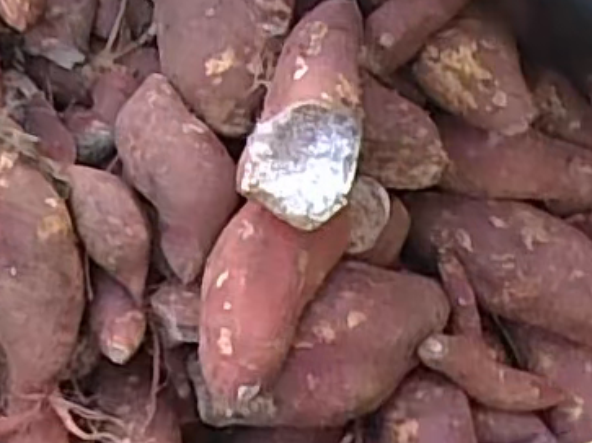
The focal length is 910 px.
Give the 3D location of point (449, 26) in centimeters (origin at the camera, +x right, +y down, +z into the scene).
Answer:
(9.4, -11.9, 55.4)

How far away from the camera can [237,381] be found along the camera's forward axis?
19.07 inches

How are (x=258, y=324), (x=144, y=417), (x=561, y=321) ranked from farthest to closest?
(x=561, y=321)
(x=144, y=417)
(x=258, y=324)

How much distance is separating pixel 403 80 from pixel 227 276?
0.200 m

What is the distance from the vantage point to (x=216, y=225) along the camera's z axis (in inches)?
19.77

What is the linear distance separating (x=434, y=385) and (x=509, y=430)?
7.1 cm

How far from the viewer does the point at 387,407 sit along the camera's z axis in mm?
584

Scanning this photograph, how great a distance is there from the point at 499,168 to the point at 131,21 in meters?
0.260

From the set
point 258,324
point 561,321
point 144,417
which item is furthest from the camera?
point 561,321

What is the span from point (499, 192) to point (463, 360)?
4.63 inches

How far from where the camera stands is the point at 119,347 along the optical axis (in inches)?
19.81

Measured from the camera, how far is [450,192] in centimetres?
62.2

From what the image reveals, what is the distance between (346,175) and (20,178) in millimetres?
172

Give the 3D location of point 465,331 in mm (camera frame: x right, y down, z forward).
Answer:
(109, 70, 600)

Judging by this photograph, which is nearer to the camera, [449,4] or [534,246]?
[449,4]

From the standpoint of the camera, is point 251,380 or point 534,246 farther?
point 534,246

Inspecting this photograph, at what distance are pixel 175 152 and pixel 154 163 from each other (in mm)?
13

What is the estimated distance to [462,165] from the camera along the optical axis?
23.95 inches

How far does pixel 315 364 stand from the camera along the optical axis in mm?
526

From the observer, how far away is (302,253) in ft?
1.635

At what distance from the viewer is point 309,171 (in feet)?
1.557

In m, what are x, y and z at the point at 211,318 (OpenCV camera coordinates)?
(-0.045, 0.051, 0.488)

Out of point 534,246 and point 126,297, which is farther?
point 534,246
